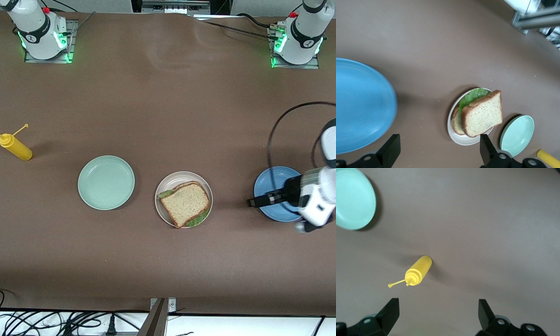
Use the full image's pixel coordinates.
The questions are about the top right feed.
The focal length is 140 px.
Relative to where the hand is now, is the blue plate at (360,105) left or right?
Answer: Hmm, left.
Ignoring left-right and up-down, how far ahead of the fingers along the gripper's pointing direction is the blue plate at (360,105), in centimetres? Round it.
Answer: I'd say 13 centimetres.
